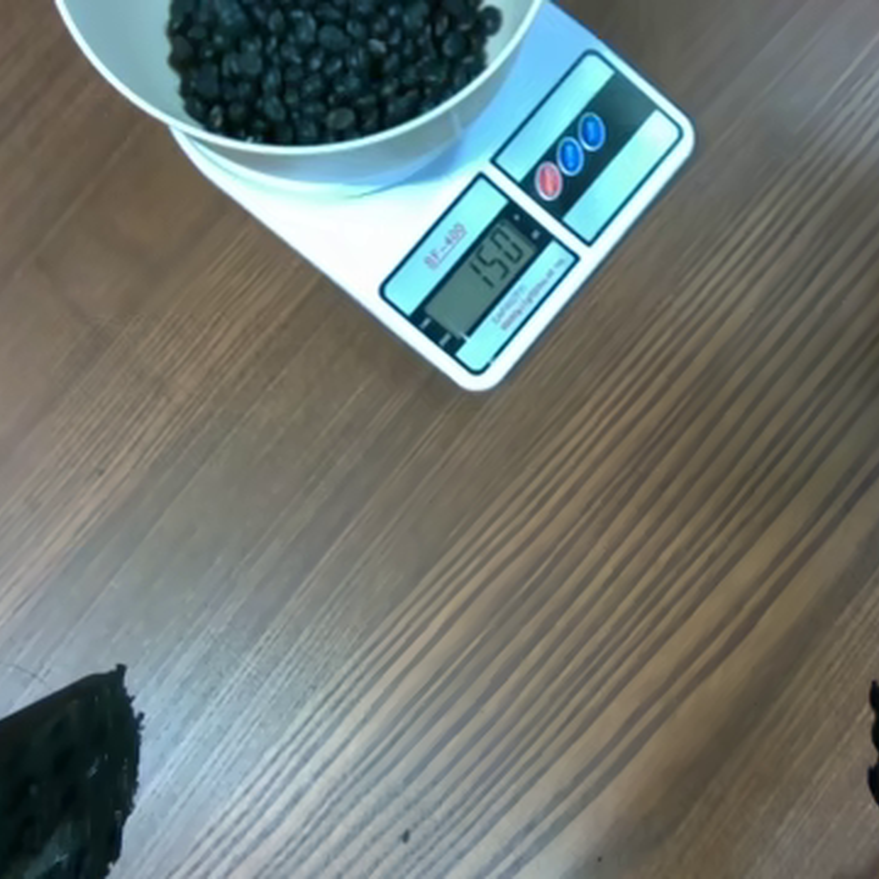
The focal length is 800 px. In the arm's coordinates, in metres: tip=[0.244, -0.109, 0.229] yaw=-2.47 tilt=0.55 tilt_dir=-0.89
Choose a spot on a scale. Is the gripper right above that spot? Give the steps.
Scale: pixel (462, 247)
Spot straight below the gripper: (526, 577)
Offset right in the image ≈ -0.027 m
Offset up in the image ≈ 0.135 m
Image right, in the arm's axes = (cos(yaw), sin(yaw)) = (cos(-2.47), sin(-2.47)) = (-0.783, -0.622)
Image up, in the arm's axes = (-sin(yaw), cos(yaw)) = (0.622, -0.783)
Move = offset right · image right + offset up · image up = -0.027 · (-0.783, -0.622) + 0.135 · (0.622, -0.783) = (0.105, -0.089) m
Goal = tip + move = (0.244, -0.109) + (0.105, -0.089) = (0.349, -0.198) m
Length of the move = √(0.105² + (-0.089)²) = 0.138 m
Lined up (within 0.02 m)? 0.138 ≥ 0.02, so no
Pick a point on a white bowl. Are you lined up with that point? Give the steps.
White bowl: pixel (142, 81)
Spot straight below the gripper: (526, 577)
Offset right in the image ≈ -0.130 m
Offset up in the image ≈ 0.170 m
Image right, in the arm's axes = (cos(yaw), sin(yaw)) = (cos(-2.47), sin(-2.47)) = (-0.783, -0.622)
Image up, in the arm's axes = (-sin(yaw), cos(yaw)) = (0.622, -0.783)
Move = offset right · image right + offset up · image up = -0.130 · (-0.783, -0.622) + 0.170 · (0.622, -0.783) = (0.208, -0.052) m
Goal = tip + move = (0.244, -0.109) + (0.208, -0.052) = (0.452, -0.161) m
Length of the move = √(0.208² + (-0.052)²) = 0.214 m
Lined up (within 0.02 m)? 0.214 ≥ 0.02, so no
